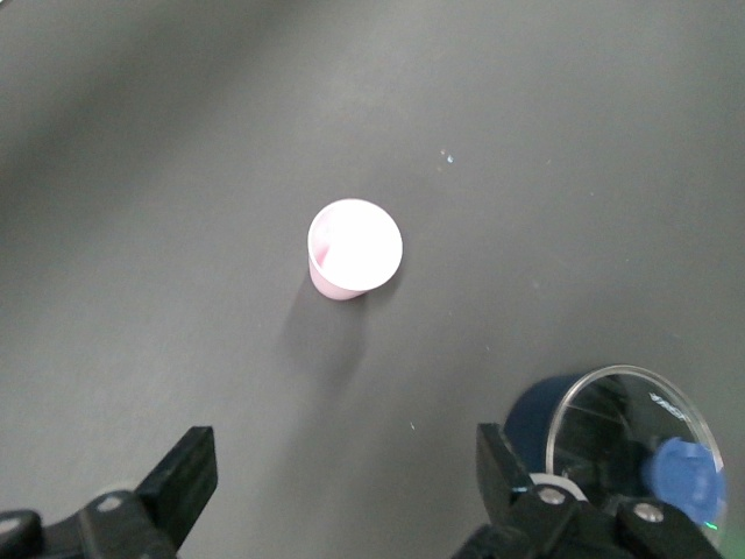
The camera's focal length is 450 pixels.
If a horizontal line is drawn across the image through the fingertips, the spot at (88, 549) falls below it.
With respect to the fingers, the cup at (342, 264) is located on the left.
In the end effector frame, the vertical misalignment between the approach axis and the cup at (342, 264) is 57 millimeters up.
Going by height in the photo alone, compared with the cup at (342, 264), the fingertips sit lower.
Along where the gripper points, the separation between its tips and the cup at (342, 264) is 272 millimeters.
